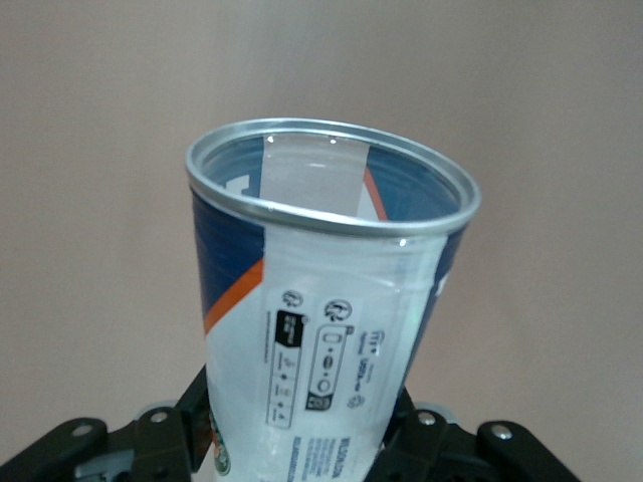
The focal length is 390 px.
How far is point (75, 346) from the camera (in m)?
0.248
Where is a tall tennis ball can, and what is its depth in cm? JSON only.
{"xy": [332, 223], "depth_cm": 8.0}
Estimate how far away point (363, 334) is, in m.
0.094
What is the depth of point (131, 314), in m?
0.250
